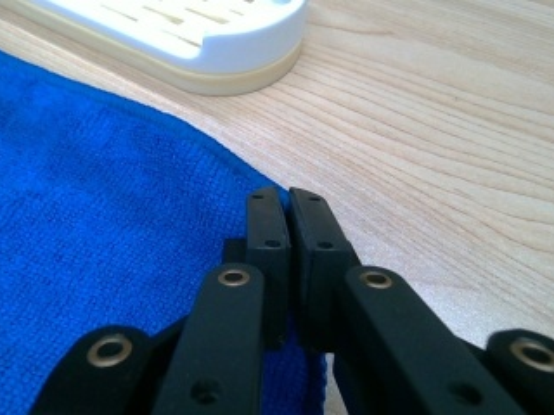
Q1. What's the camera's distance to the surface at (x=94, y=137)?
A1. It's about 118 millimetres away.

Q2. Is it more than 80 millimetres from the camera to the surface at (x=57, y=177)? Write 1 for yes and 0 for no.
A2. 1

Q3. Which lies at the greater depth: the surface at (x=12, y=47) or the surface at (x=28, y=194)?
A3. The surface at (x=12, y=47), I'd say.

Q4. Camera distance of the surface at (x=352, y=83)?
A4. The camera is 148 millimetres from the surface at (x=352, y=83).

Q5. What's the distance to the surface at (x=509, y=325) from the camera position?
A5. It's about 107 millimetres away.

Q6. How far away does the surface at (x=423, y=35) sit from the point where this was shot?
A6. 165 millimetres from the camera.

